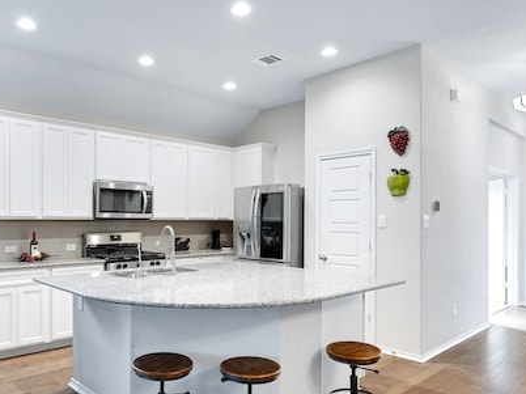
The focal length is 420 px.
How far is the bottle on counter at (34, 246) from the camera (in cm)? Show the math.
Edge pixels: (32, 232), (38, 260)
Real size ≈ 32.5 cm
Size in pixels = √((38 - 32)² + (260 - 232)²) = 29 px
Depth = focal length · real size / size in pixels = 420 · 32.5 / 29 = 470.7 cm
